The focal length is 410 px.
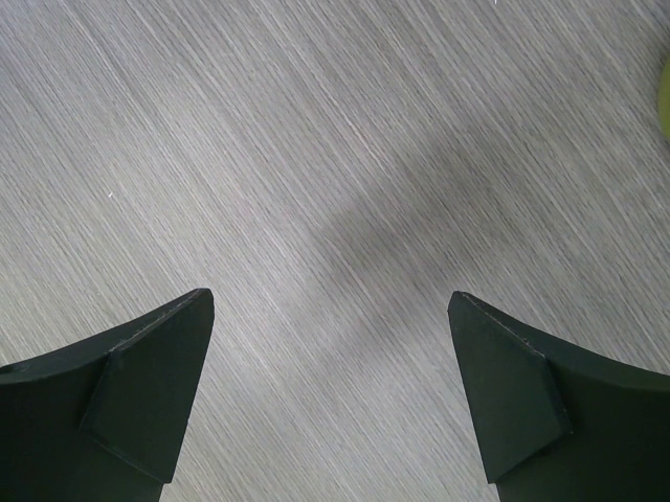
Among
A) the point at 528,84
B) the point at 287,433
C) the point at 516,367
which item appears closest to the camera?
the point at 516,367

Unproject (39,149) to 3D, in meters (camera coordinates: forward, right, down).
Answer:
(0.279, -0.205, -0.070)

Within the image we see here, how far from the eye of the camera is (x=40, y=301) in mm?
291

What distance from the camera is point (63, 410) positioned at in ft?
0.227

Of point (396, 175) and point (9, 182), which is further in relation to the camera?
point (9, 182)

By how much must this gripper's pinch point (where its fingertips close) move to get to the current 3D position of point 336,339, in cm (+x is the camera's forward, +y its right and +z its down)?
(11.1, 0.3, 3.8)

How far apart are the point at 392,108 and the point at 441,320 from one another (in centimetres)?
13.0

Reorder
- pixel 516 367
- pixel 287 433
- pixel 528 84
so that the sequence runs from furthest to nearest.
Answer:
pixel 287 433, pixel 528 84, pixel 516 367

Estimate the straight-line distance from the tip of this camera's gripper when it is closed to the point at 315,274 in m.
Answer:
0.109

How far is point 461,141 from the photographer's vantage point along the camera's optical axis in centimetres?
23.7

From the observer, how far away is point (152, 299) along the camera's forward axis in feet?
0.908

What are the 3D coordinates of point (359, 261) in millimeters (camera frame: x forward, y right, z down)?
(253, 14, 7)

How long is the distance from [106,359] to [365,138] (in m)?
0.196

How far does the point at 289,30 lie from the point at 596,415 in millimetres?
251

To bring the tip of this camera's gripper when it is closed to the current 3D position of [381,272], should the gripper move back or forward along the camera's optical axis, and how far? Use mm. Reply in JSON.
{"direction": "forward", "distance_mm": 102}

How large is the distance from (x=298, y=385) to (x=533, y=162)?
0.648ft

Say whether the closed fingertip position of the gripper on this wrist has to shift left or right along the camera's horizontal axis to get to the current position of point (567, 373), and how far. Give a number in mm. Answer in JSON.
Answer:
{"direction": "right", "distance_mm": 45}

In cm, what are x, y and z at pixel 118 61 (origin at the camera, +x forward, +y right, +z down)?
(26.4, -14.2, -12.4)

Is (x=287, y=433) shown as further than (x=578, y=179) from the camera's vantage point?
Yes

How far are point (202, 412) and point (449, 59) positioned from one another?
0.901 feet

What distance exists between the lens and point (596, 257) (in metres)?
0.232

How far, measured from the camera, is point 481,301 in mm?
131

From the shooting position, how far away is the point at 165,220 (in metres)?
0.270

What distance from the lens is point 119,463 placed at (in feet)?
0.286

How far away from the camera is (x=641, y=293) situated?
23.0cm

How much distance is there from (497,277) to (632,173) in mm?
92

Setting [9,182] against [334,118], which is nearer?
[334,118]
